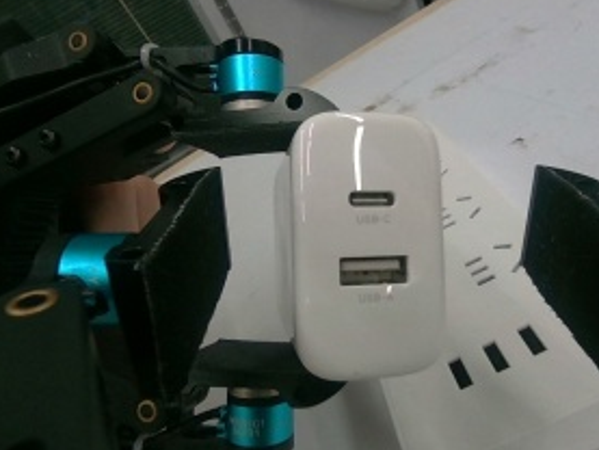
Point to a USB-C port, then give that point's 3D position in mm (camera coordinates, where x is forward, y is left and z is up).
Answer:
(368, 197), at (78, -12, 5)

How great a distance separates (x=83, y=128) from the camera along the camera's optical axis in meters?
0.12

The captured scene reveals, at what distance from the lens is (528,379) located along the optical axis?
0.496ft

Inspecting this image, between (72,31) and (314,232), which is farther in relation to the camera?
(72,31)

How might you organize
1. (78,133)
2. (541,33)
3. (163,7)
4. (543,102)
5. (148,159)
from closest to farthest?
1. (78,133)
2. (148,159)
3. (543,102)
4. (541,33)
5. (163,7)

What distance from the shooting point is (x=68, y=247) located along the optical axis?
89 mm

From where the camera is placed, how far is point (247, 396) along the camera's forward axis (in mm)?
102

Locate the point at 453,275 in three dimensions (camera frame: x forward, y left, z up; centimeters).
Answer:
(20.0, -6.7, -2.2)

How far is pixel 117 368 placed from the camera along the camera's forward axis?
0.11 metres

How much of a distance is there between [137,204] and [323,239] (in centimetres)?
10.9

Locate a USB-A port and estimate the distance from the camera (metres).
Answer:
[375, 271], 0.078 metres

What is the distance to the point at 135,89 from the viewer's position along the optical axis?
0.11m

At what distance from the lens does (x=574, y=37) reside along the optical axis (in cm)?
35.7

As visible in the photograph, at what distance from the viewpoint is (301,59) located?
1.91m

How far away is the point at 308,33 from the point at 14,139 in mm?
1895

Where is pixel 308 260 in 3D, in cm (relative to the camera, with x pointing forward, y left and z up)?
(7.6, -0.2, -0.6)

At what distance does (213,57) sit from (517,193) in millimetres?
208

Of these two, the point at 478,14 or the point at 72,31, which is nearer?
the point at 72,31

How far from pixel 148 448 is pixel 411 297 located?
0.249ft
